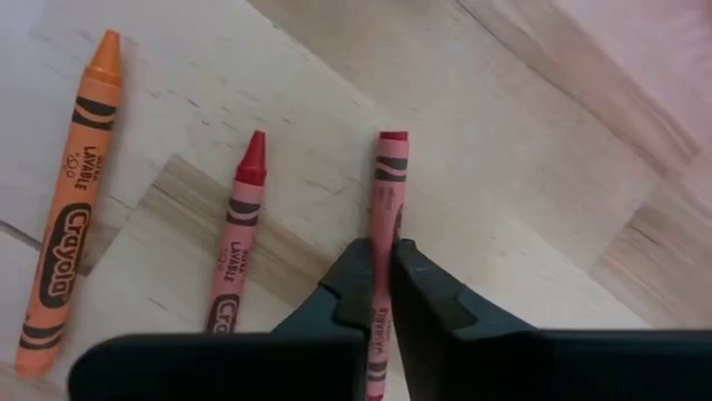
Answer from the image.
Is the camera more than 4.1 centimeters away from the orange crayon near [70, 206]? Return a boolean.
true

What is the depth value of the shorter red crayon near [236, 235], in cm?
9.2

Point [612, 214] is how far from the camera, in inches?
4.3

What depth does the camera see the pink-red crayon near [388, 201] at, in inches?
3.7

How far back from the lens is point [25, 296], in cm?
8.9

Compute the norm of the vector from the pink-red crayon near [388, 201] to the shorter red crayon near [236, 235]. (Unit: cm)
4.0

